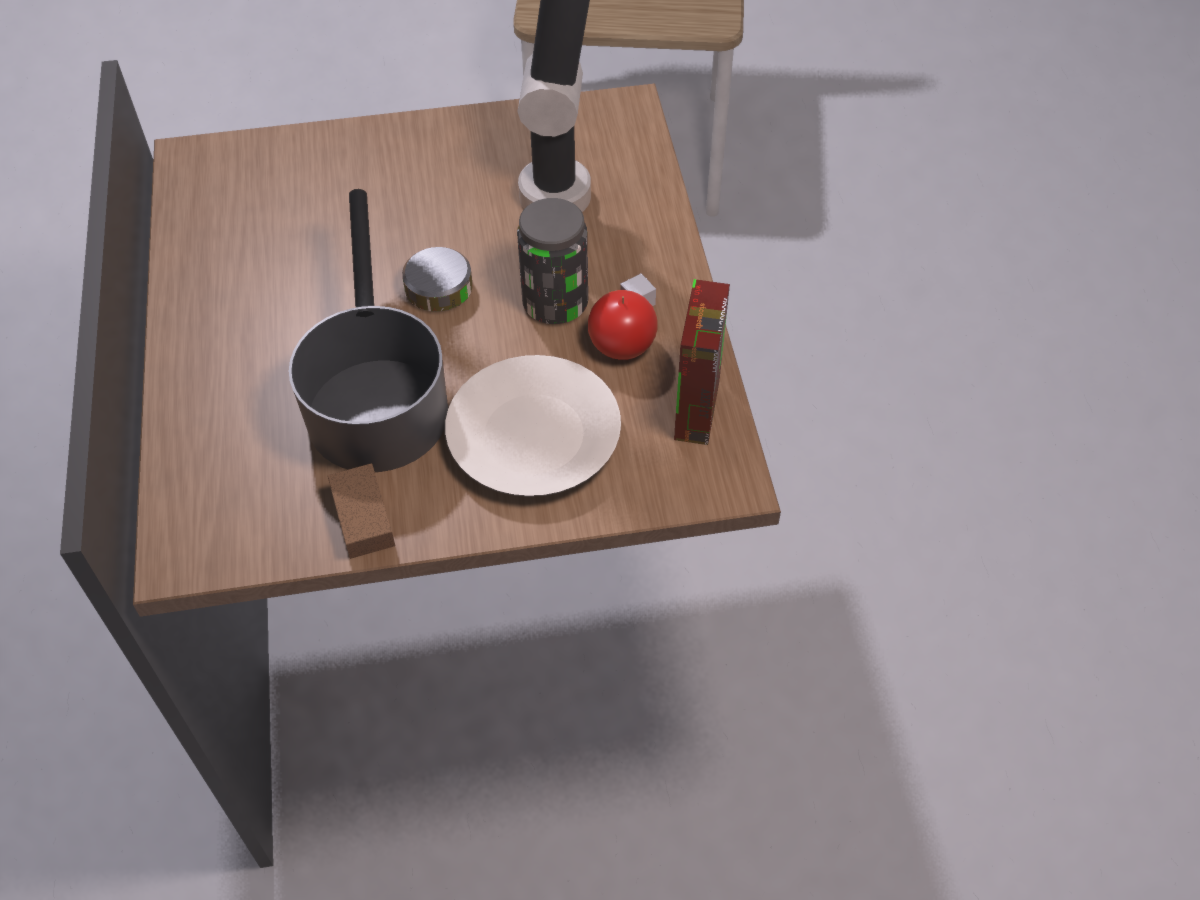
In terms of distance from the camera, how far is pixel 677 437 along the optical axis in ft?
5.003

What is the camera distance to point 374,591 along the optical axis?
2332 mm

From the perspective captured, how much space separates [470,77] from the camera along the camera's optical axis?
10.336 ft

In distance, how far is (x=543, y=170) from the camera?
1.695 meters

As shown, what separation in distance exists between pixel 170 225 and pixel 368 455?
501 mm

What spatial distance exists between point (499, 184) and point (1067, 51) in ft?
6.521

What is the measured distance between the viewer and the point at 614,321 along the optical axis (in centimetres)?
154.5

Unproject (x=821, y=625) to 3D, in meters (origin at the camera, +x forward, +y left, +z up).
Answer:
(2.288, -0.381, -0.302)

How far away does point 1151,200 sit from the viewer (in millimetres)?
2896

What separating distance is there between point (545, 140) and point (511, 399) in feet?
1.113

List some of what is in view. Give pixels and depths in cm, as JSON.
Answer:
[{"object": "box", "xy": [361, 511], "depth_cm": 144.0}]

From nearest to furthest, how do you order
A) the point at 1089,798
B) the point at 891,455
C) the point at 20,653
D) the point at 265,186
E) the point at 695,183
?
1. the point at 265,186
2. the point at 1089,798
3. the point at 20,653
4. the point at 891,455
5. the point at 695,183

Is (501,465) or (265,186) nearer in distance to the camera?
(501,465)

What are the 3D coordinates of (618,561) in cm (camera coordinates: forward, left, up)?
(236.5, -3.3, -19.8)

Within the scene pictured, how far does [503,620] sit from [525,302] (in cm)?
82.5

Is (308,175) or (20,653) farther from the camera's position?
(20,653)

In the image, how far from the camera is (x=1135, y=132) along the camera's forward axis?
3026mm

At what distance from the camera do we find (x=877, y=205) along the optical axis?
289.1 cm
